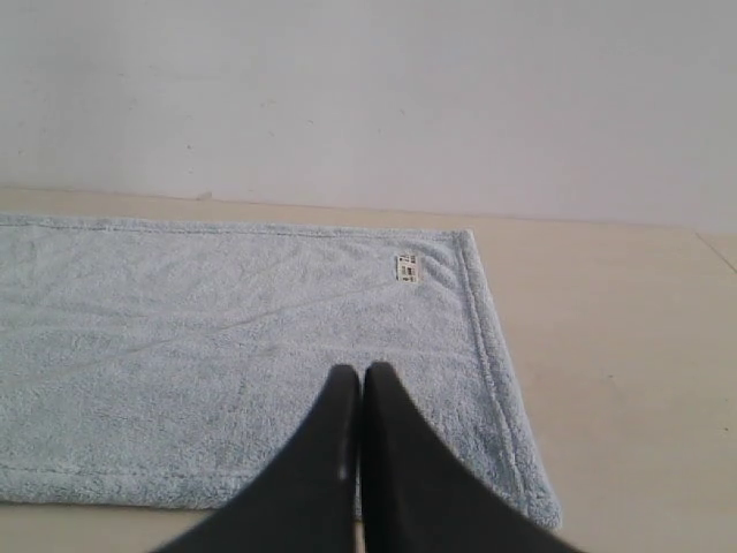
Point to the towel, then give the depth in cm.
x=174, y=345, 44.5 centimetres
I need the actual distance from the point at x=226, y=31 to the label located at x=405, y=266, not the on-screen one. Report lengths in cm.
31.1
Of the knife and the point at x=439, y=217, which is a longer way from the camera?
not found
